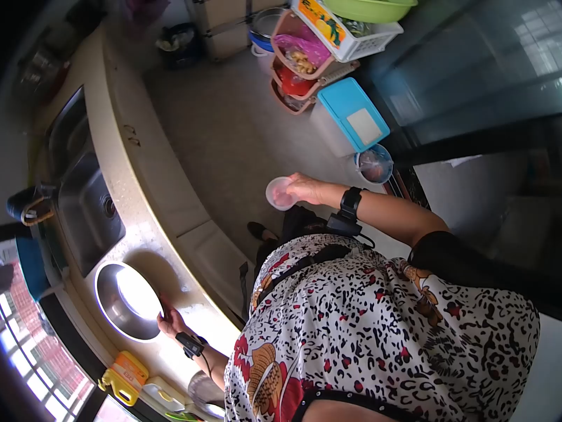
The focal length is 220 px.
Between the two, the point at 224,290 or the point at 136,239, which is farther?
the point at 224,290

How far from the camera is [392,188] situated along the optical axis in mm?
1384

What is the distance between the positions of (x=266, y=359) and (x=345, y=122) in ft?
3.525

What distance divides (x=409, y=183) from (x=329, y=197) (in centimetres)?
136.2

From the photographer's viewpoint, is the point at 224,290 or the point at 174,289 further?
the point at 224,290

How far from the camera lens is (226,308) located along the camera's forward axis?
2.028ft

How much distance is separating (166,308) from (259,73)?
1.459 metres

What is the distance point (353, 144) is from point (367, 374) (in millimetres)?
1077

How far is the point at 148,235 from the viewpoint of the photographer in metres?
0.568

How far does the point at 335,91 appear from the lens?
3.285 ft

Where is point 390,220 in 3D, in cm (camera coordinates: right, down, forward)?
(20.6, 1.8, 37.4)

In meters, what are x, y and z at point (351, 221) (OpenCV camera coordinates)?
(0.143, 0.022, 0.423)

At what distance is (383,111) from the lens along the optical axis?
1.084 metres

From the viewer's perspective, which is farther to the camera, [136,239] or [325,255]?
[136,239]

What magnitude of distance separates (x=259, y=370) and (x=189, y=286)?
1.481ft

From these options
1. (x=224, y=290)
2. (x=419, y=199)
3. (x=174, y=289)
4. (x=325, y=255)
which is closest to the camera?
(x=325, y=255)

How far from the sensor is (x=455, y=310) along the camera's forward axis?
105mm

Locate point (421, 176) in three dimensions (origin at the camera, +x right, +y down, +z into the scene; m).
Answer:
(1.130, -0.286, 1.469)

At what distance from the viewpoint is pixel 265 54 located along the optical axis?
1018 millimetres

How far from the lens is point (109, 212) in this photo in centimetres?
75.5

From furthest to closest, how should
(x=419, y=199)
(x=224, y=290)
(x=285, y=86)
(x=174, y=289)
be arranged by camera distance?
1. (x=419, y=199)
2. (x=285, y=86)
3. (x=224, y=290)
4. (x=174, y=289)

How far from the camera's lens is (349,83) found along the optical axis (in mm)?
996

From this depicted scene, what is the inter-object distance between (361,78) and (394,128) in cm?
36.2
